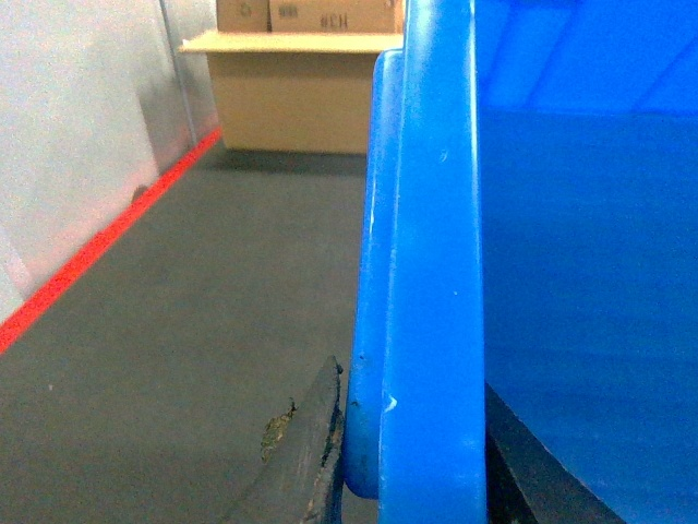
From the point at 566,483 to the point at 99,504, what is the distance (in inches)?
17.09

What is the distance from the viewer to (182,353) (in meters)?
0.520

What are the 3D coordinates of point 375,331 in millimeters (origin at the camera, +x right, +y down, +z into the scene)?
(3, 10, 75)

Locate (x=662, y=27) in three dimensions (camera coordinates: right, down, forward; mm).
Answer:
(141, -114, 207)

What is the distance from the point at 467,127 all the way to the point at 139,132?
0.976 m

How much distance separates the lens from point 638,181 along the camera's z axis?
0.902ft

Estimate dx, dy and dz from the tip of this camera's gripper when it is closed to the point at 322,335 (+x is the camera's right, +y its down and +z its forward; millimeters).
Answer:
(-55, 56, 441)

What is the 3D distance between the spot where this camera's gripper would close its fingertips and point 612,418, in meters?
0.184

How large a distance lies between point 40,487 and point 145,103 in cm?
77.3

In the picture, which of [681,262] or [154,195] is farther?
[154,195]

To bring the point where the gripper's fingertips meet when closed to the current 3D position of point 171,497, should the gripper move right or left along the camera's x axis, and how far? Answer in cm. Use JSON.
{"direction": "left", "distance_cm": 17.1}

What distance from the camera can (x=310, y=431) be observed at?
78mm

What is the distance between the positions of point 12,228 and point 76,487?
1.341 ft

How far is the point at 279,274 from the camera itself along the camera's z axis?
64.6cm

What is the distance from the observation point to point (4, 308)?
1.957 ft

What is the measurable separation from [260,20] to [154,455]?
0.873m

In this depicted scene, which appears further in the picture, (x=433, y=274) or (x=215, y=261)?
(x=215, y=261)

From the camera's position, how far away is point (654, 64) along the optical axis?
248 millimetres

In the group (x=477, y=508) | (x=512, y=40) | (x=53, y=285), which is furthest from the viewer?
(x=53, y=285)

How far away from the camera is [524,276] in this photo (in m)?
0.256

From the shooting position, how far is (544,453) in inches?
2.78

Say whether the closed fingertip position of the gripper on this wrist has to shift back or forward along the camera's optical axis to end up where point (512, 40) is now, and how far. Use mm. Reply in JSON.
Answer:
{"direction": "forward", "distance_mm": 134}

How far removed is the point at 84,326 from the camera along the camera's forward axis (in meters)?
0.559

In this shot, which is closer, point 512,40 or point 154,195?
point 512,40

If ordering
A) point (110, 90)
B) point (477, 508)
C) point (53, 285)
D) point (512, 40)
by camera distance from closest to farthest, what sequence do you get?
point (477, 508) < point (512, 40) < point (53, 285) < point (110, 90)

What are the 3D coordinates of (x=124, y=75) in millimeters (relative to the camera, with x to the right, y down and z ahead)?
(-451, -375, 844)
